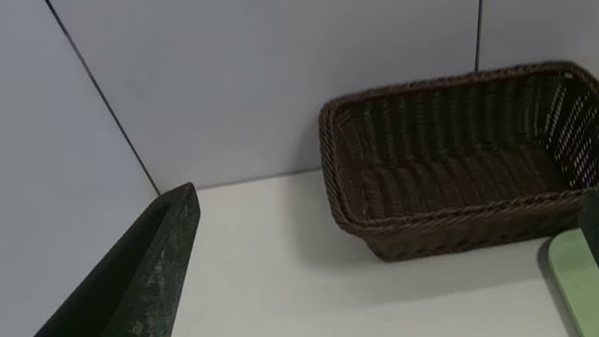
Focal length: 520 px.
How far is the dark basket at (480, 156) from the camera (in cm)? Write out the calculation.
Real size ≈ 19.1 cm
Edges: (472, 72), (501, 244)
Size in the image = sqrt((501 - 472)^2 + (244 - 72)^2) = 174 px
Depth = focal length * real size / size in the image = 520 * 19.1 / 174 = 57.1 cm
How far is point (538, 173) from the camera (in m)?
0.58
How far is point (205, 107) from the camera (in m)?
0.57
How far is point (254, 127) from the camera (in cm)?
59.5
